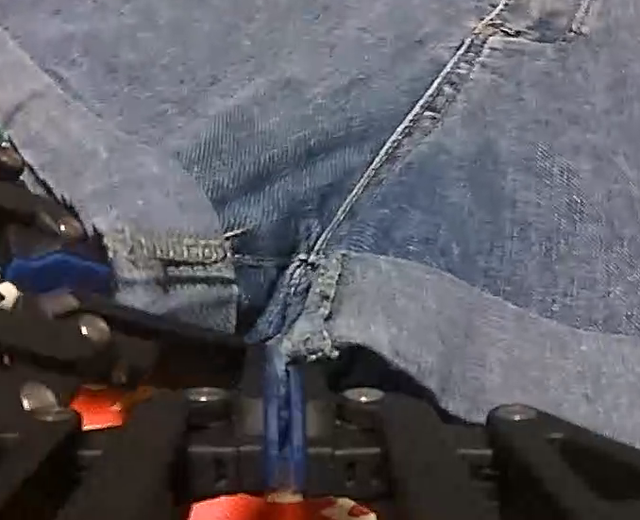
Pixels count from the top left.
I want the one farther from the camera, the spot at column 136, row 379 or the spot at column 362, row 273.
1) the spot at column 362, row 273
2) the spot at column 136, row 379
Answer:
1
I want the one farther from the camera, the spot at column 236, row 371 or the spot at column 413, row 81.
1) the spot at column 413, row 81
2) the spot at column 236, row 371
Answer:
1
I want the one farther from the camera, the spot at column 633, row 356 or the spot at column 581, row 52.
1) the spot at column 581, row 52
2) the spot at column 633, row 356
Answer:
1
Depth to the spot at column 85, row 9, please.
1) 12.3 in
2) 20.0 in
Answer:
1
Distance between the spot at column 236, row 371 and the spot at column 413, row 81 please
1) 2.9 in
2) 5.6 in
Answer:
2
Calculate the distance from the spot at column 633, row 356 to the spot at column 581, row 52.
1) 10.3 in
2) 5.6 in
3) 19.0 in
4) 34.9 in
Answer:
2
